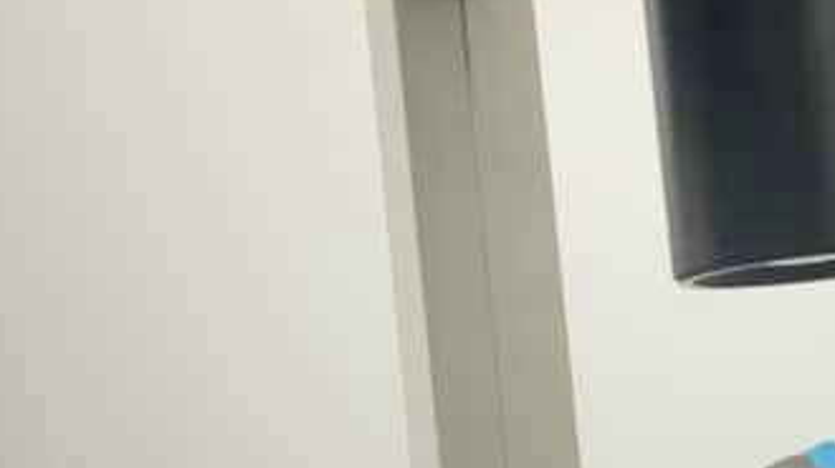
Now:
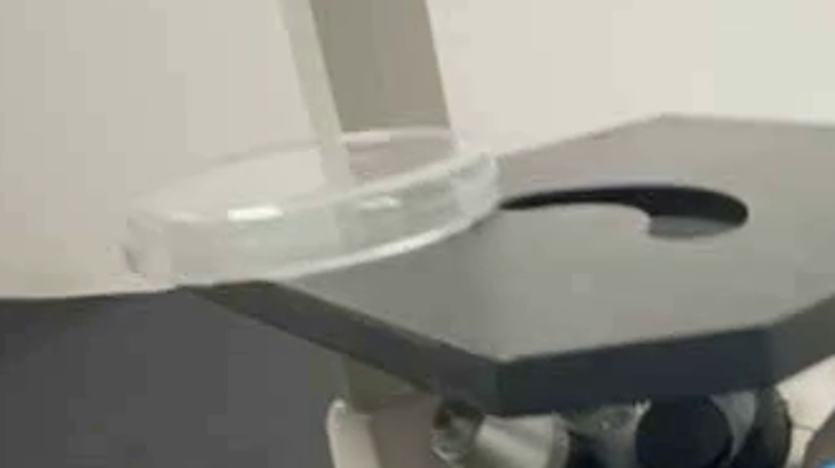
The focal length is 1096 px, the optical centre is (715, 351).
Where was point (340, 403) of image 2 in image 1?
out of view
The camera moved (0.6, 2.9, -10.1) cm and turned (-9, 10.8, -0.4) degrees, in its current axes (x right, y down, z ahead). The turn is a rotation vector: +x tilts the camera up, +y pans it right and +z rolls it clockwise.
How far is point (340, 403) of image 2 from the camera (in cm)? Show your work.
Match in image 1: out of view, so can't triangulate
Depth by eye: about 33.6 cm
